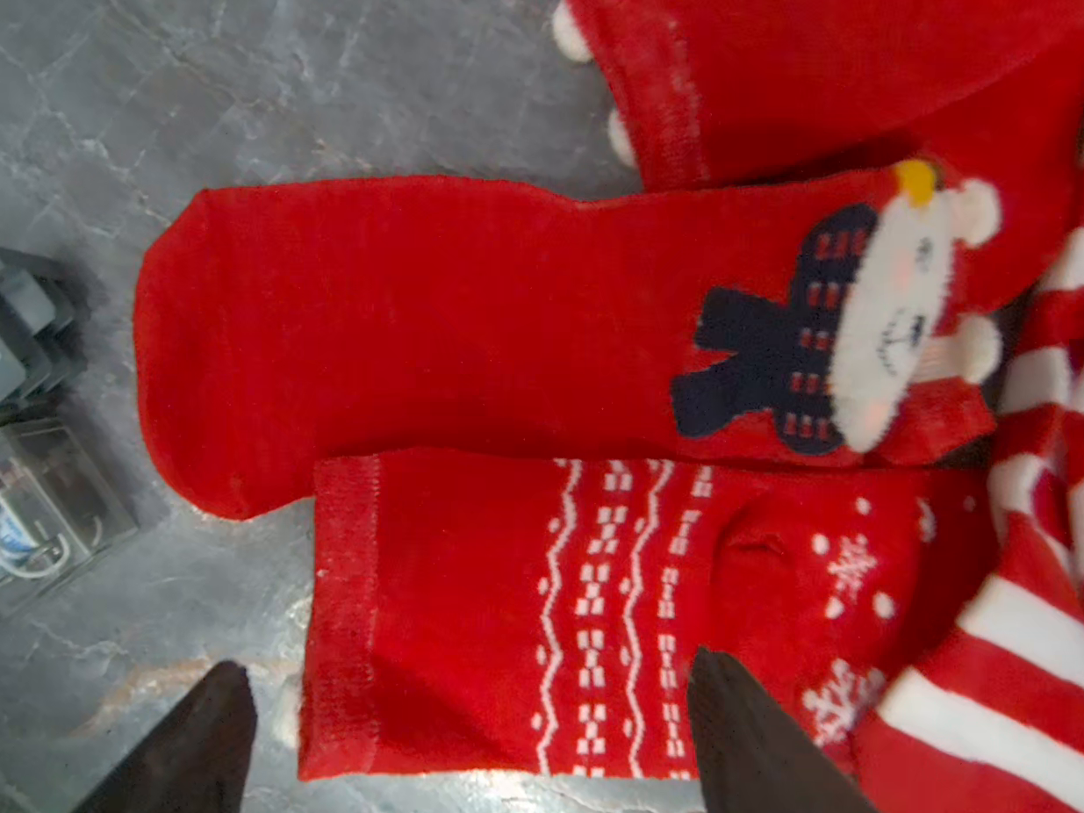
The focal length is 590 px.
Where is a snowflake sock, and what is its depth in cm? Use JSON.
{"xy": [525, 591], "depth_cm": 15.0}
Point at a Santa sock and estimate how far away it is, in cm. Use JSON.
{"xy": [829, 13], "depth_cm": 15.0}
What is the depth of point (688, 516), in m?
0.154
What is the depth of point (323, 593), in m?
0.140
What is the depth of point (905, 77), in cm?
14.7
